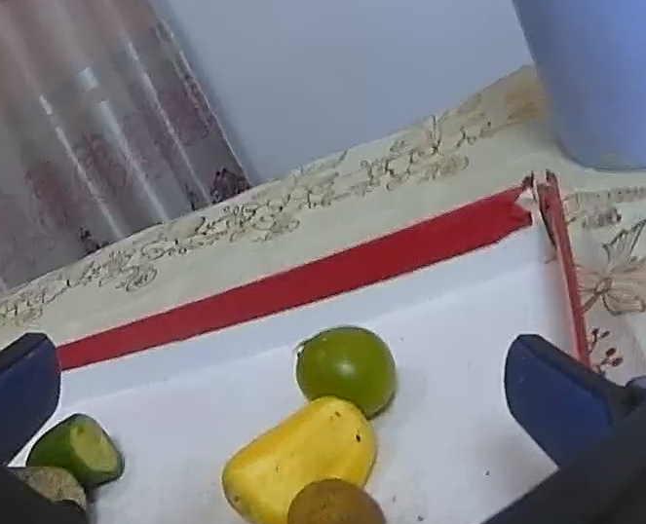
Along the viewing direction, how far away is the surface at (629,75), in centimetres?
31.5
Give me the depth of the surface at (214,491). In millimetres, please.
262
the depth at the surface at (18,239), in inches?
43.4
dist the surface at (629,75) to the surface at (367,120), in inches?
36.6
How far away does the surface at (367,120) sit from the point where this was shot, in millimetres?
1228
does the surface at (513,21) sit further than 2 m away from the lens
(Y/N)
N
